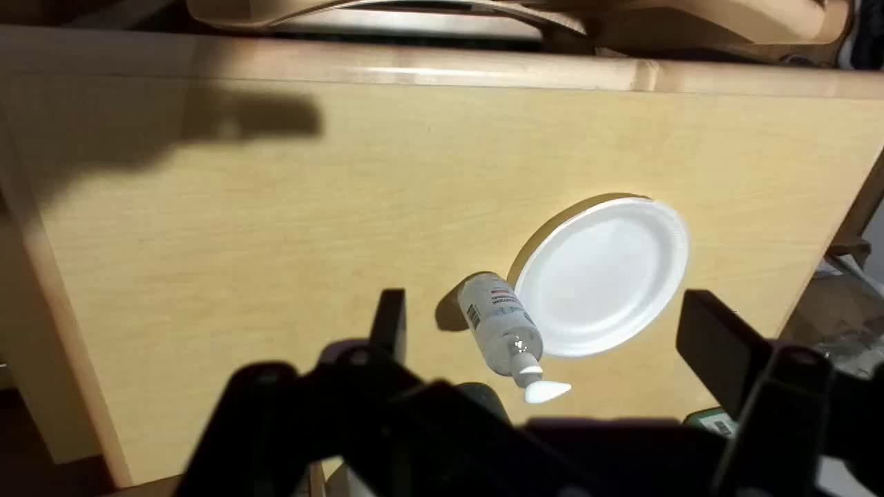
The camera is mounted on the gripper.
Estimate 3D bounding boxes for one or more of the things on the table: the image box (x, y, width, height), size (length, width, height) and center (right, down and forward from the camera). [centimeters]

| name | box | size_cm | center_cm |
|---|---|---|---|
| clear pump bottle | [457, 273, 114, 131] | [5.5, 3.8, 15.0] | [5.7, 7.6, 48.7] |

